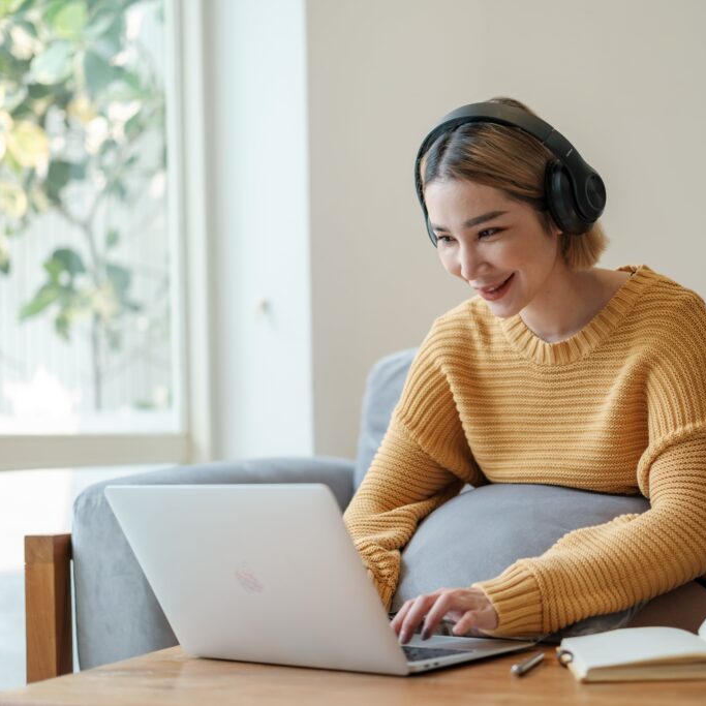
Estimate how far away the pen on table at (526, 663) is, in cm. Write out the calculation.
Endpoints: (510, 671), (546, 655)
Real size: about 3.3 cm
Apparent size = sqrt((546 - 510)^2 + (671 - 655)^2) = 39 px
Focal length: about 1130 px
Distance from the camera = focal length * real size / apparent size = 1130 * 3.3 / 39 = 95.6 cm
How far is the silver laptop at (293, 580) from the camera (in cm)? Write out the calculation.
Endpoints: (106, 489), (531, 645)
Real size: about 39.9 cm
Apparent size = sqrt((531 - 106)^2 + (645 - 489)^2) = 453 px
Distance from the camera = focal length * real size / apparent size = 1130 * 39.9 / 453 = 99.5 cm
